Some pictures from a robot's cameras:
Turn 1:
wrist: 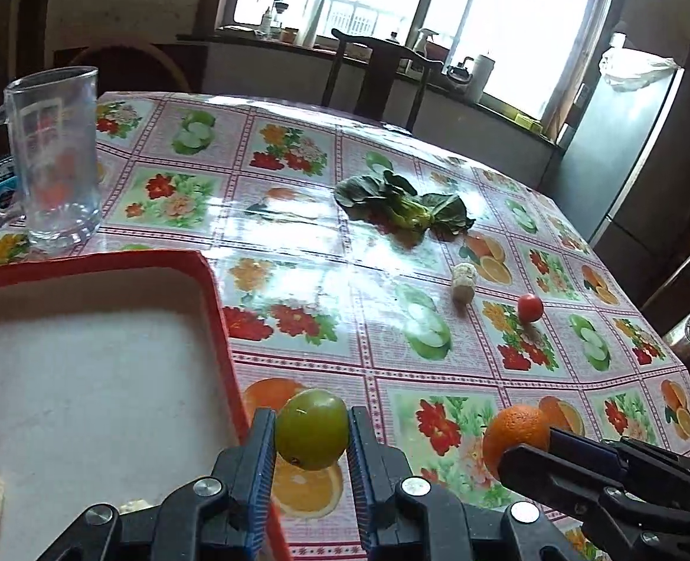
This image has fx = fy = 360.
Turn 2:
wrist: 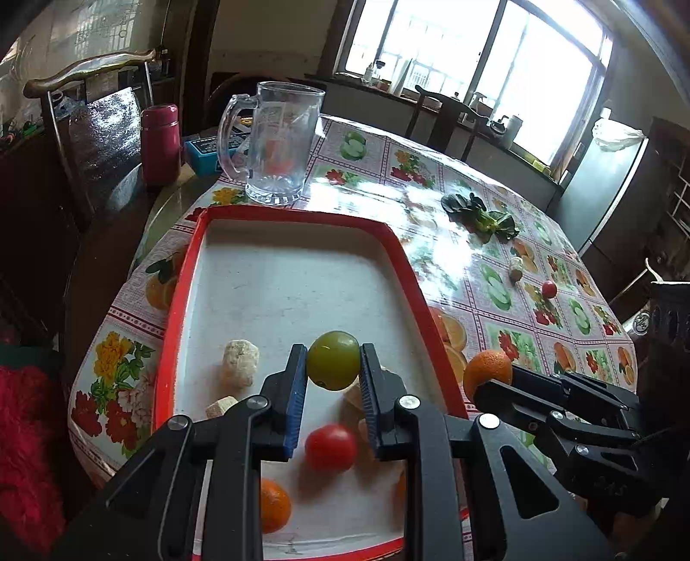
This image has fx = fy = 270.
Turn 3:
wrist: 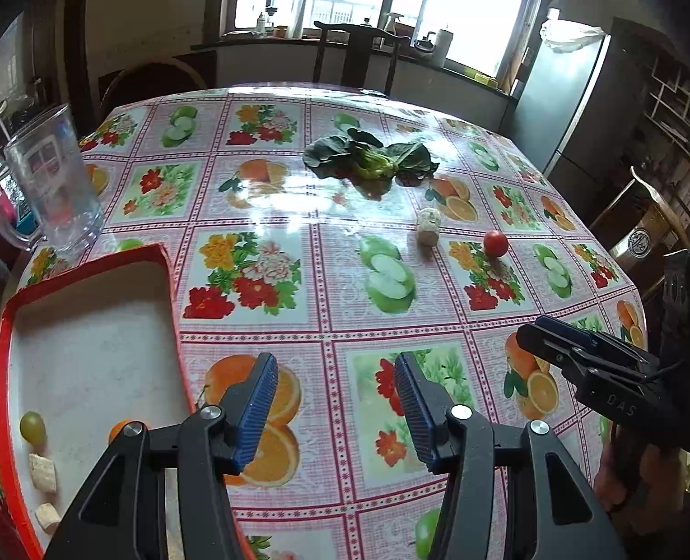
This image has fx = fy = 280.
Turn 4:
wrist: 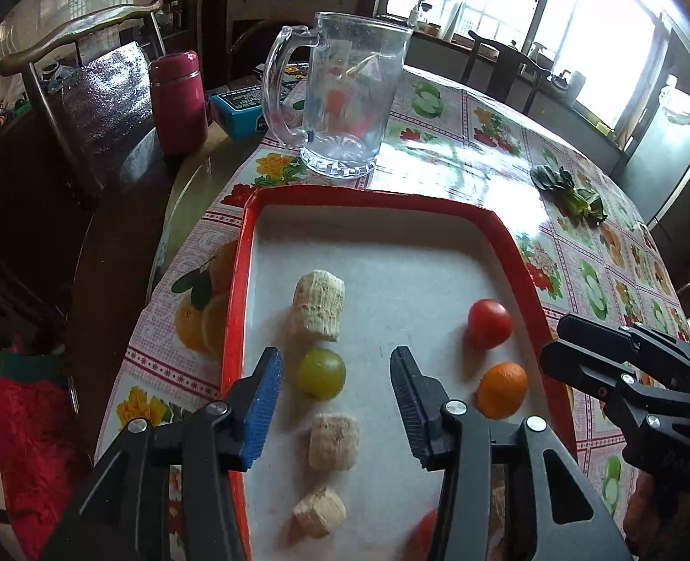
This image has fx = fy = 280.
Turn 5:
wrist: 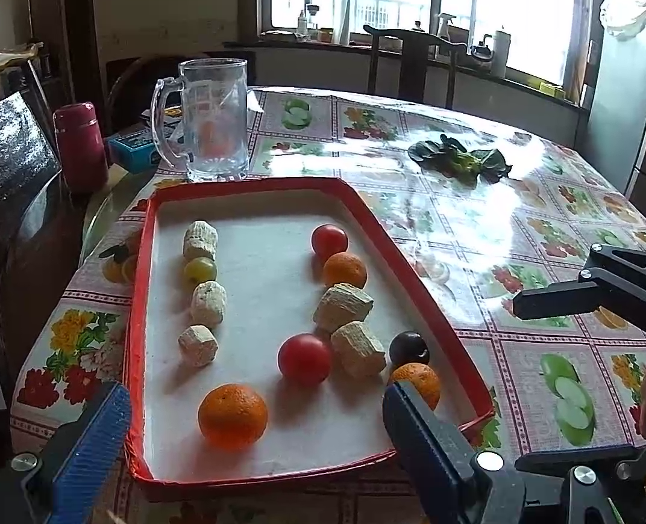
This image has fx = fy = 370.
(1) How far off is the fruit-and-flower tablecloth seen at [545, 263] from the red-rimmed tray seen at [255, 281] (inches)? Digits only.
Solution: 13.2
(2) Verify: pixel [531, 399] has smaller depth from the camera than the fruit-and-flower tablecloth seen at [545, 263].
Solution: Yes.
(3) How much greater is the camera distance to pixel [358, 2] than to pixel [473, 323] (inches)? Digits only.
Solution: 49.7
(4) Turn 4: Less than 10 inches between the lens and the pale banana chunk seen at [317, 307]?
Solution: Yes.
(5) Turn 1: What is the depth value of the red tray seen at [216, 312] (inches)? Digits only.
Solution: 8.5
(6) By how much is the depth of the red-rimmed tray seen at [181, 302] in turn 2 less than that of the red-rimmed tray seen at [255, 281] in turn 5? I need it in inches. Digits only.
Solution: 4.7
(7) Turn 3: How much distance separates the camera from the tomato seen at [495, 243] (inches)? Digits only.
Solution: 11.2
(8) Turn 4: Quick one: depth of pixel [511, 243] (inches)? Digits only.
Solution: 8.1
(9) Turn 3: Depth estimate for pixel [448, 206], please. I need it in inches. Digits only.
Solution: 13.2
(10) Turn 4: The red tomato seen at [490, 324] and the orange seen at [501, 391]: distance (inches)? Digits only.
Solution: 1.7
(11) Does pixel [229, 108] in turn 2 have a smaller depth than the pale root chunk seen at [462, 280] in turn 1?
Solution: Yes.
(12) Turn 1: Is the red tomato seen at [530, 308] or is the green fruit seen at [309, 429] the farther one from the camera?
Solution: red tomato
